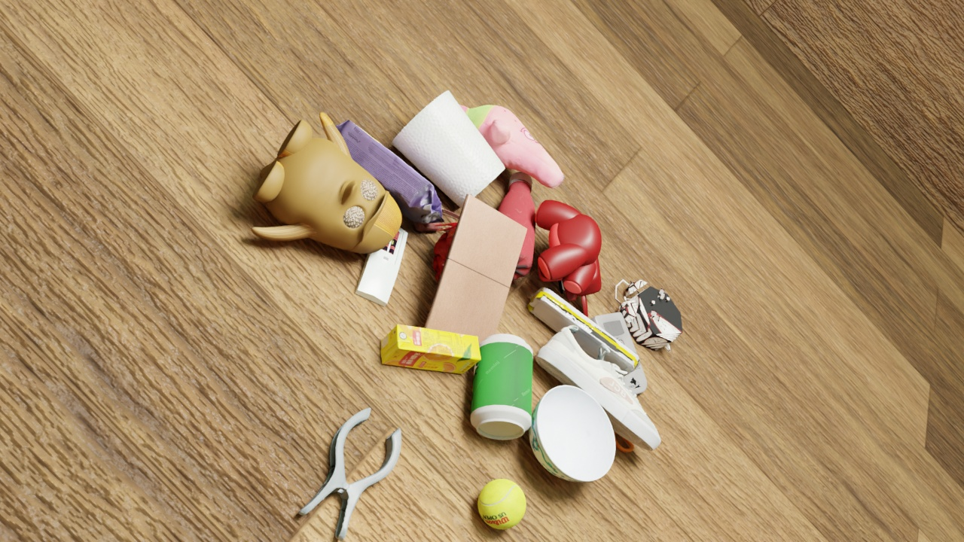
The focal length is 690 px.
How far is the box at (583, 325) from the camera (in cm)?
116.7
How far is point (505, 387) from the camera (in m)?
0.98
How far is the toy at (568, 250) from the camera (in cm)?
120.6
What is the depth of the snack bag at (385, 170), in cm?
107.4
